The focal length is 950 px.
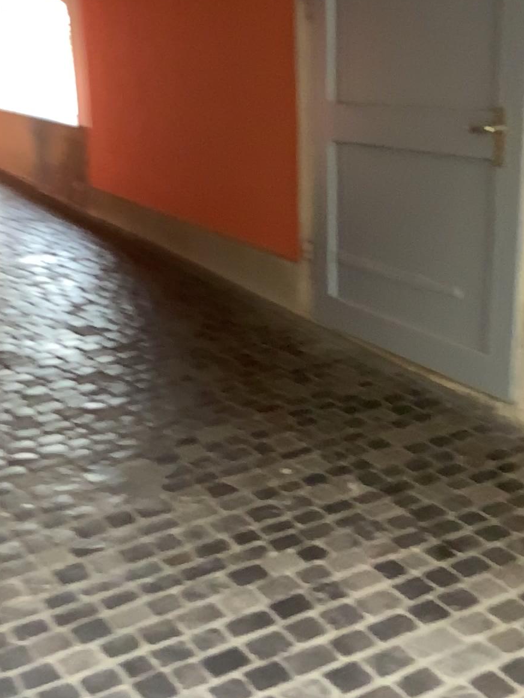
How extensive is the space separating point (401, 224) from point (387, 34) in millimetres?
732

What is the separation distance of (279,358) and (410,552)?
1.54m

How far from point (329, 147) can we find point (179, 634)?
2.44 metres

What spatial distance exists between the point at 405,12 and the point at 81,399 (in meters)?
1.90

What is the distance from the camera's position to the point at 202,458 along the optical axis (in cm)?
318

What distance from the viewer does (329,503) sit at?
9.48 ft

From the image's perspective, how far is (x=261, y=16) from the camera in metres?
4.42

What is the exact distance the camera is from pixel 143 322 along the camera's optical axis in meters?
4.47

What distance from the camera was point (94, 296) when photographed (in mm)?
4873

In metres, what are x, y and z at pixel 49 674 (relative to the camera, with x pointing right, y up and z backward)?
(-0.48, -0.73, -2.16)

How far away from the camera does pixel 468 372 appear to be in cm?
358

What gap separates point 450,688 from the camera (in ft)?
6.93

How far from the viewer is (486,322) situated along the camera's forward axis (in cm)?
345

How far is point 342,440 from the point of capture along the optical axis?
10.8 ft

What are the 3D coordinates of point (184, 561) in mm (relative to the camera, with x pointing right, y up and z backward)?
(-208, -573, -2590)

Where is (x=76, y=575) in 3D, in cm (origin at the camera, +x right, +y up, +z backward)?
(-49, -60, -253)
